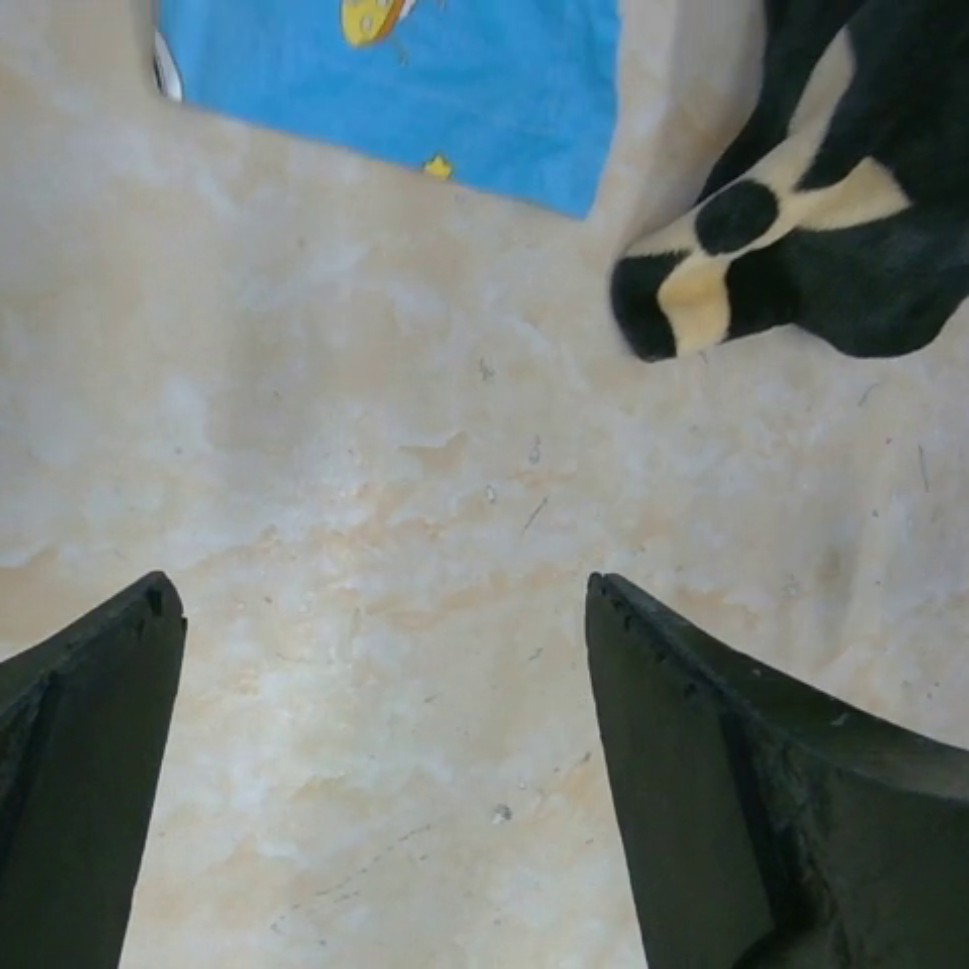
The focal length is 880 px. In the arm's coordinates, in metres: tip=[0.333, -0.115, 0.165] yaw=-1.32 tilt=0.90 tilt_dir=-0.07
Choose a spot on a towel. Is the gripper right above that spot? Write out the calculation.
Towel: at (453, 85)
Going straight down, the gripper lands at: (212, 526)
Error right in the image ~ 0.083 m
Error up in the image ~ 0.155 m
Image right, in the arm's axes = (cos(yaw), sin(yaw)) = (cos(-1.32), sin(-1.32)) = (0.248, -0.969)
Image up, in the arm's axes = (-sin(yaw), cos(yaw)) = (0.969, 0.248)
Move = error right * image right + error up * image up = 0.083 * (0.248, -0.969) + 0.155 * (0.969, 0.248) = (0.171, -0.042) m
Target = tip + move = (0.333, -0.115) + (0.171, -0.042) = (0.504, -0.157) m
Distance to move = sqrt(0.171**2 + (-0.042)**2) = 0.176 m
Lined up (within 0.02 m)? 0.176 >= 0.02, so no
